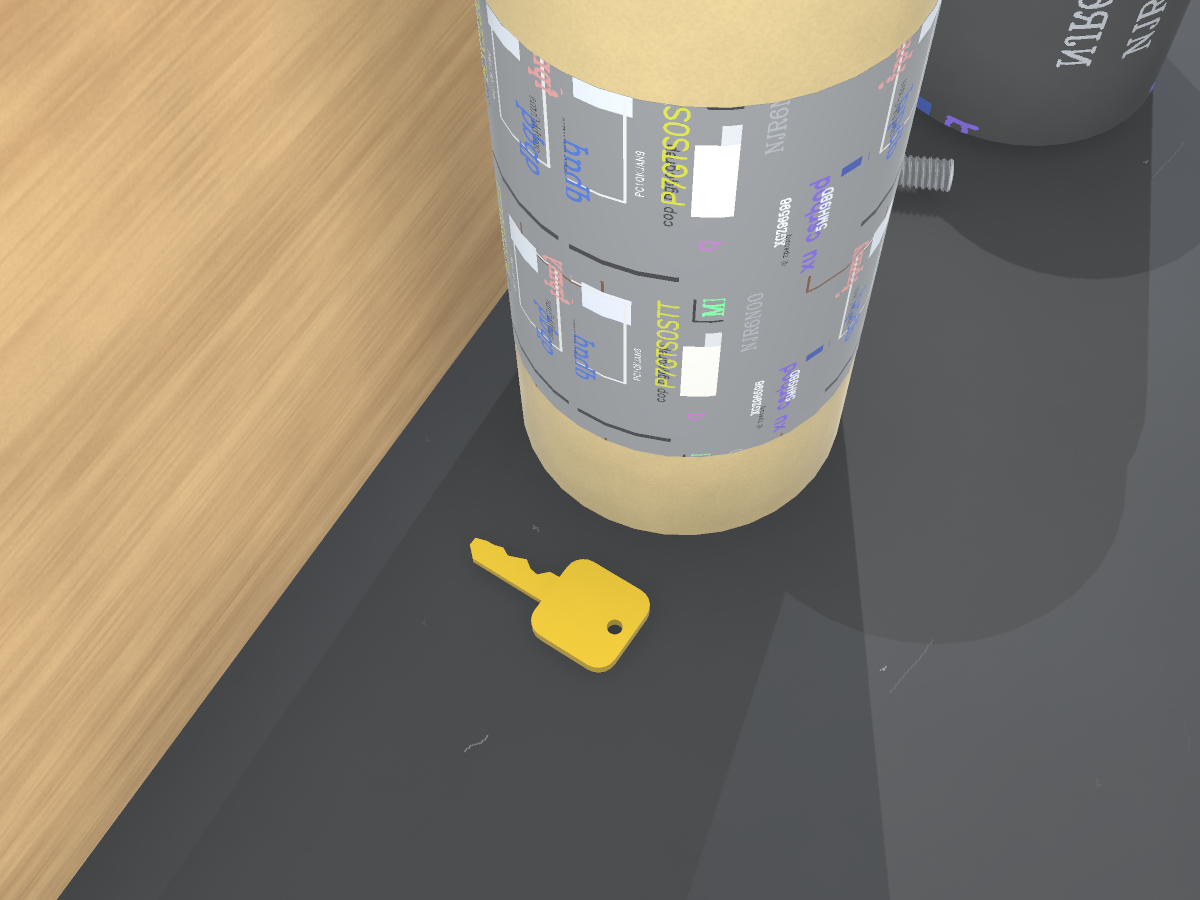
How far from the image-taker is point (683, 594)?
365 millimetres

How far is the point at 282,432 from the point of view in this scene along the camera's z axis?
1.081 feet

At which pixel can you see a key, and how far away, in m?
[573, 605], 0.360 m

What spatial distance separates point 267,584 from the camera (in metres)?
0.356

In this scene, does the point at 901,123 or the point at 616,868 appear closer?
the point at 901,123

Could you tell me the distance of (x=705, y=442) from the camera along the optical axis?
333 millimetres

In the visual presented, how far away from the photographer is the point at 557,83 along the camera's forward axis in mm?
248

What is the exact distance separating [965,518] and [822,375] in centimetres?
7.2

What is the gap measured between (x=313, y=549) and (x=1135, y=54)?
0.268m

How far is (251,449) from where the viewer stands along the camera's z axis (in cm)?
32.0

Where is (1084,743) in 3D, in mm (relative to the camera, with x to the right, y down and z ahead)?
(116, 70, 343)

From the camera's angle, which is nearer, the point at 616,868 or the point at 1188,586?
the point at 616,868

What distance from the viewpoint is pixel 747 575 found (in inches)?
14.45

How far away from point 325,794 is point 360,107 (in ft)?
0.522

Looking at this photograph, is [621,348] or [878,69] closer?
[878,69]

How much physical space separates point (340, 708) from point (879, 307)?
18.7 centimetres

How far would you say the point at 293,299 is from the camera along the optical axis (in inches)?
12.14

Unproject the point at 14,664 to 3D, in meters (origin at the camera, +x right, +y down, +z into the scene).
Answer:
(-0.111, 0.041, 0.273)
